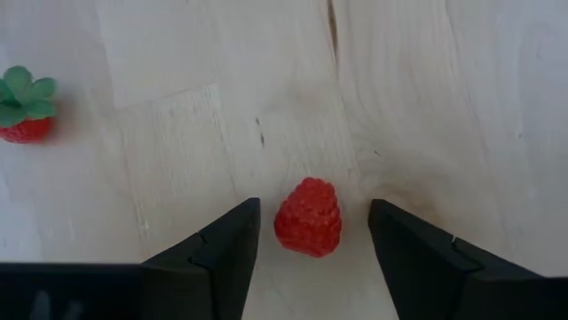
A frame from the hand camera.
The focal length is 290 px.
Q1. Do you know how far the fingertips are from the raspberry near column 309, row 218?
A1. About 0.016 m

